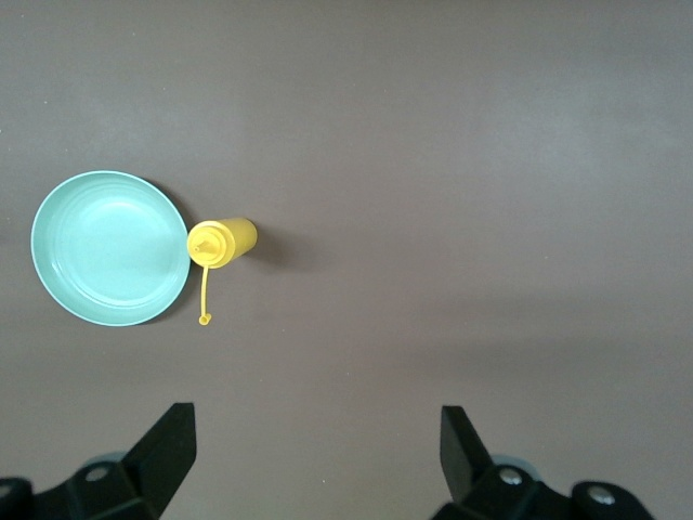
**depth of the surface at (213, 36)
Use mm. Digits only.**
513

**Has the surface at (80, 186) got more than 950 mm of space between it and the camera? Return a boolean.**
False

**Where in the image can you see a mint-green plate? Don't guess: give "None" if it isn't shown.**
(109, 248)

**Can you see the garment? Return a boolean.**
False

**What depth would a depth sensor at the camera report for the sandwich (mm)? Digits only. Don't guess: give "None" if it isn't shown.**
None

